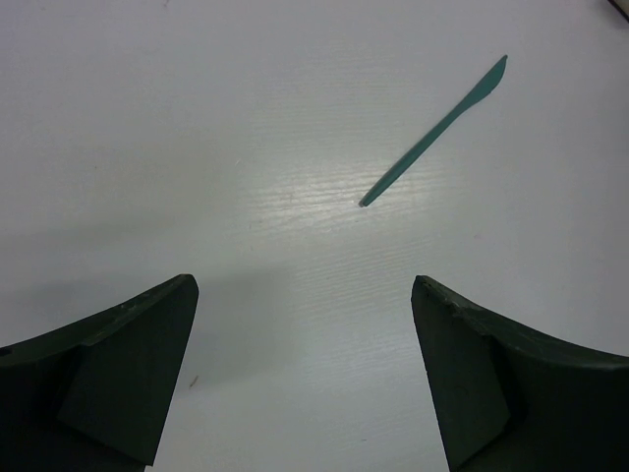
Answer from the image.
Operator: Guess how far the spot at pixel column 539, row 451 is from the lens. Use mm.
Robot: About 70 millimeters from the camera.
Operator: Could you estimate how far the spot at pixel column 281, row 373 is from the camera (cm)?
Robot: Estimated at 29.1 centimeters.
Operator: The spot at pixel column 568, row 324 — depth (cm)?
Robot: 35.9 centimeters from the camera.
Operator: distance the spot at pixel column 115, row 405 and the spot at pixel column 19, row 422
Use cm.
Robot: approx 3.0 centimeters
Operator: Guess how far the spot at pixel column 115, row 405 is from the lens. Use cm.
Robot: That's 9.0 centimeters.
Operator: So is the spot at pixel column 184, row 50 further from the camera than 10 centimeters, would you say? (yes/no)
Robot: Yes.
